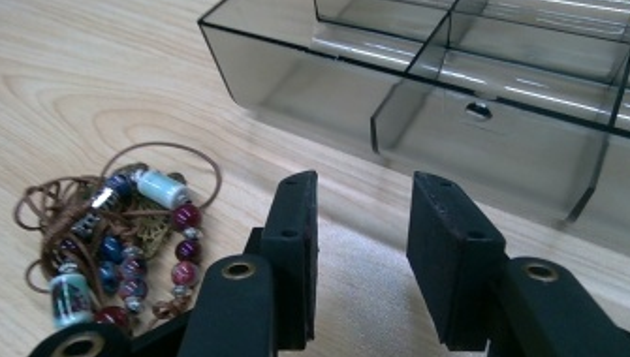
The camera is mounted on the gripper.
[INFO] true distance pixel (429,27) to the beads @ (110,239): 157 mm.
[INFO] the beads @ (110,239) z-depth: 130 mm.
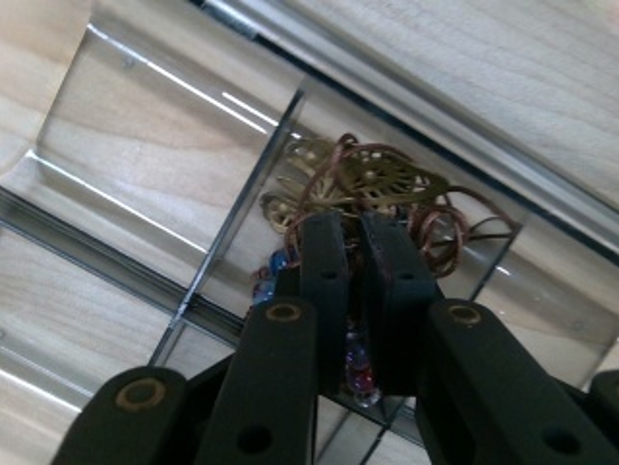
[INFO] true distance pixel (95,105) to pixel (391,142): 82 mm.
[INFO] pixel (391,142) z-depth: 107 mm.
